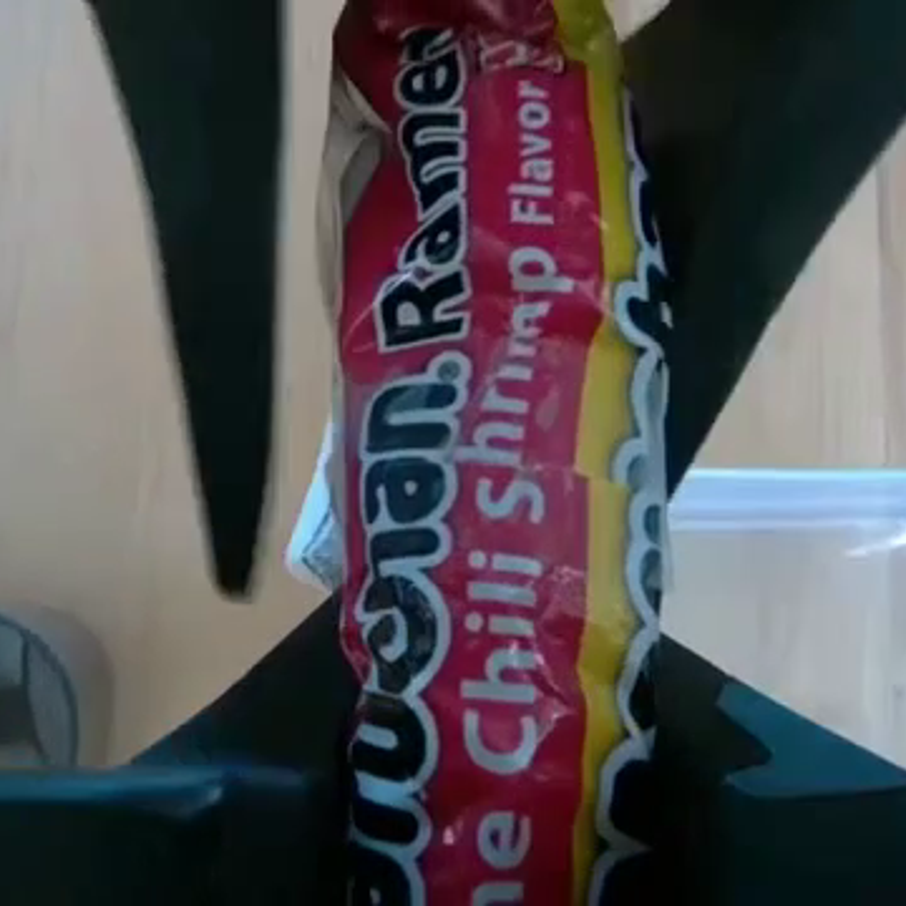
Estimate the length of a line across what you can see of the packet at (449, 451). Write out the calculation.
Real span ≈ 3.0 cm
Endpoints: (333, 451), (663, 451)
Span in pixels = 663 - 333 = 330 px
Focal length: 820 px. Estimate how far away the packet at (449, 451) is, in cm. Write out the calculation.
Distance = focal length · real span / span in pixels = 820 · 3.0 / 330 = 7.5 cm
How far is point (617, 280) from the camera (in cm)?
7.5
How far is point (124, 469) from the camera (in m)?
0.24
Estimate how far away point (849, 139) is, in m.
0.08
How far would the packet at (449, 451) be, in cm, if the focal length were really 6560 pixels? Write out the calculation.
Distance = focal length · real span / span in pixels = 6560 · 3.0 / 330 = 59.6 cm
